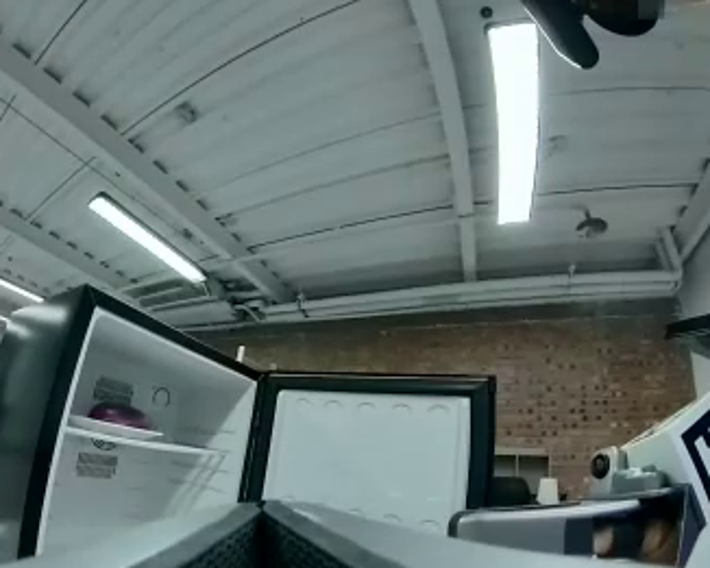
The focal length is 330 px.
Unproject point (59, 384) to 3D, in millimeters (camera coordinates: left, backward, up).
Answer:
(319, -253, -102)

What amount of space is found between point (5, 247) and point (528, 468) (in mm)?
6027

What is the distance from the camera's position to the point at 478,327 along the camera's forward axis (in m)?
3.089

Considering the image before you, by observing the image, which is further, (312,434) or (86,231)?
(86,231)

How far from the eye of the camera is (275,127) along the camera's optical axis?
1.961 metres

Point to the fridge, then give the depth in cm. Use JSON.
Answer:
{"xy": [125, 490], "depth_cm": 45.7}

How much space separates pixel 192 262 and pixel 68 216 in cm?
146.8

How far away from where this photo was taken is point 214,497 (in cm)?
50.7

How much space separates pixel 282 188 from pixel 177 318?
2485mm

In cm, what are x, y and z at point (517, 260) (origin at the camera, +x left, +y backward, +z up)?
(-142.4, -294.8, 23.2)

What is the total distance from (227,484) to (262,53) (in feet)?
6.272

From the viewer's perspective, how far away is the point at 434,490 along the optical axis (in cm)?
45.2

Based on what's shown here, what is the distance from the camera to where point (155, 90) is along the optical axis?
1.619 m

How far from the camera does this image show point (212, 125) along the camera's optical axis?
1.892 meters

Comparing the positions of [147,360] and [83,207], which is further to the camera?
[83,207]

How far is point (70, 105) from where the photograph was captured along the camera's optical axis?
147.4cm

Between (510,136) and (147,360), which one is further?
(510,136)

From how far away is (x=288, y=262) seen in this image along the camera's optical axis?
329.4 centimetres
